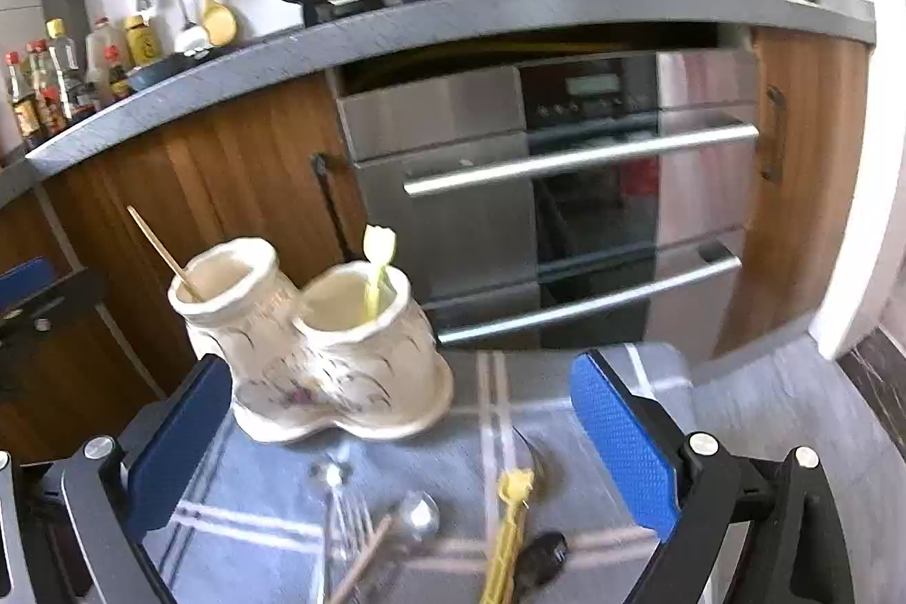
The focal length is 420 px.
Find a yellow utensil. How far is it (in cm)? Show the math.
Position in the image: (380, 242)
Edges: (379, 227), (379, 306)
Span in the image = 306 − 227 = 79 px
True span ≈ 5.5 cm
Depth = focal length × true span / span in the image = 420 × 5.5 / 79 = 29.2 cm
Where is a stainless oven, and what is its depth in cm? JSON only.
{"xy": [567, 202], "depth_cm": 50.3}
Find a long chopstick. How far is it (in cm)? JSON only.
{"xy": [365, 558], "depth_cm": 21.5}
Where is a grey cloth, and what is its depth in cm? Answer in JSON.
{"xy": [235, 555], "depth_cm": 22.7}
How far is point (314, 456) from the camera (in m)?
0.302
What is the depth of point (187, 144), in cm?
45.3
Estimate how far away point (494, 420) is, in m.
0.297
